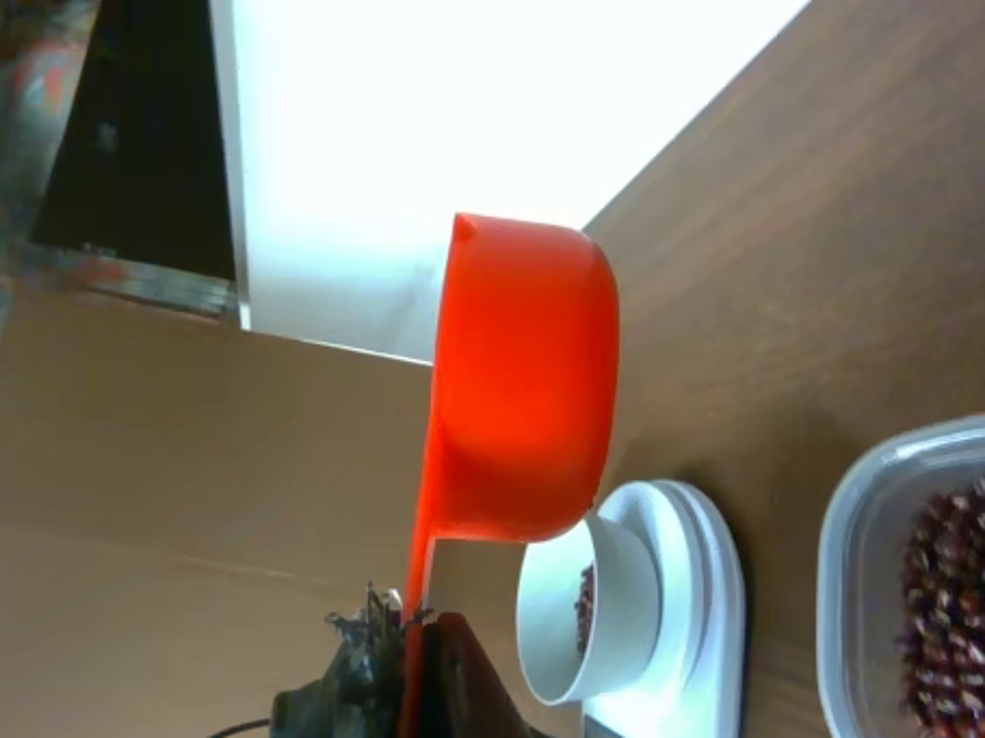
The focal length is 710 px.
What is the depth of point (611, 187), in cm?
66.8
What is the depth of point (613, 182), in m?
0.664
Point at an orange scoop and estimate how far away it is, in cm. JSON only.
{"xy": [524, 379], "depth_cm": 10.7}
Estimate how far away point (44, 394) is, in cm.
114.1
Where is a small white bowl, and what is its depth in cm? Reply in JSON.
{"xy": [626, 576], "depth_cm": 38.9}
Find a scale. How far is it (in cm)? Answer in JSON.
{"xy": [663, 723], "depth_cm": 39.8}
